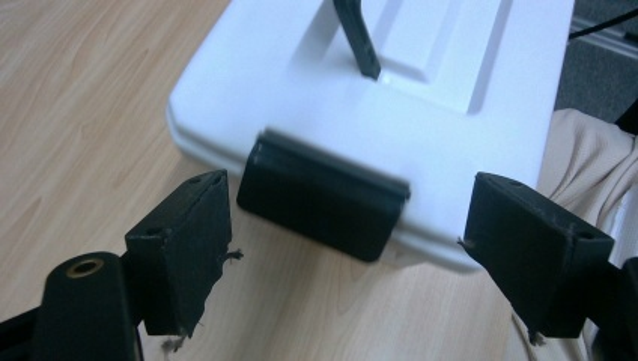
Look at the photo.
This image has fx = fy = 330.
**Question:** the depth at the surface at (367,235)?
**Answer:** 13.8 cm.

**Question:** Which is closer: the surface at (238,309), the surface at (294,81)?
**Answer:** The surface at (294,81).

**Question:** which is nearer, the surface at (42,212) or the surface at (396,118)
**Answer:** The surface at (396,118).

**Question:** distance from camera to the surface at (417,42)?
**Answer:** 17.2 cm.

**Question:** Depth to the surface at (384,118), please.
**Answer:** 15.7 cm.

